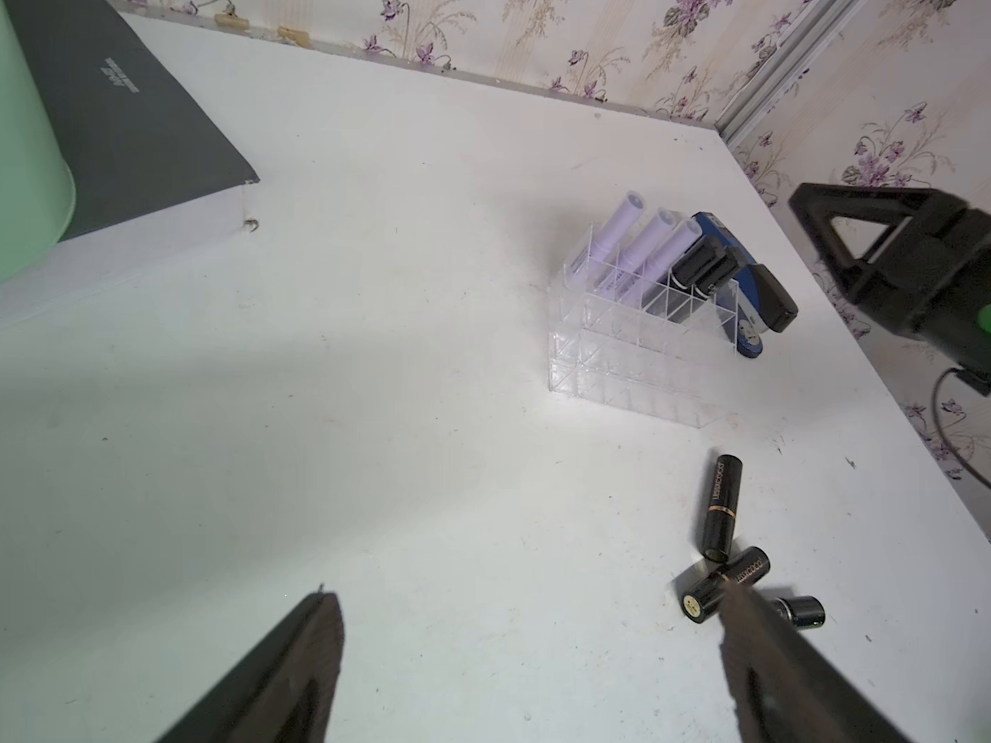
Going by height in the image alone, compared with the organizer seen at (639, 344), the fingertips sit lower.
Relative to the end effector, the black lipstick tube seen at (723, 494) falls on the right.
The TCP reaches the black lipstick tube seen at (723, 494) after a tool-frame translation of 5.6 inches right, 6.6 inches down and 8.1 inches forward.
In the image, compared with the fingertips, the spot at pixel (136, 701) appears lower.
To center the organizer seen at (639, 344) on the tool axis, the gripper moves 3.6 inches right and 3.9 inches down.
